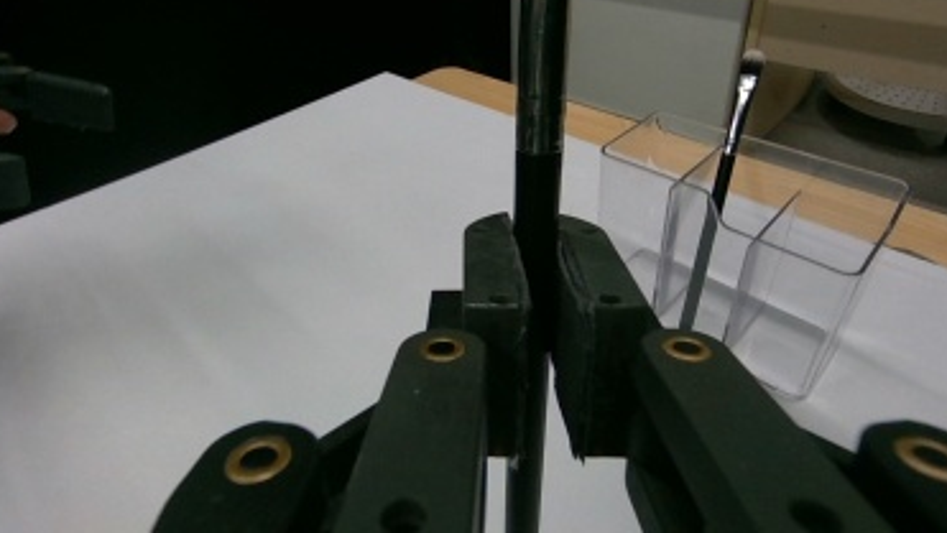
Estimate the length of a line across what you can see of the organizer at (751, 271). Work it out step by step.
Real size ~ 12.5 cm
Edge pixels: (604, 174), (859, 297)
Apparent size = sqrt((859 - 604)**2 + (297 - 174)**2) = 283 px
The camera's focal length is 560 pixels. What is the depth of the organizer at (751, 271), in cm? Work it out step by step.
Distance = focal length * real size / apparent size = 560 * 12.5 / 283 = 24.7 cm
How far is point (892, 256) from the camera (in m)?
0.351
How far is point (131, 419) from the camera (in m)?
0.296
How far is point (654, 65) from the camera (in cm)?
155.0
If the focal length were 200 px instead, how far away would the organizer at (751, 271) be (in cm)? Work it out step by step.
Distance = focal length * real size / apparent size = 200 * 12.5 / 283 = 8.8 cm
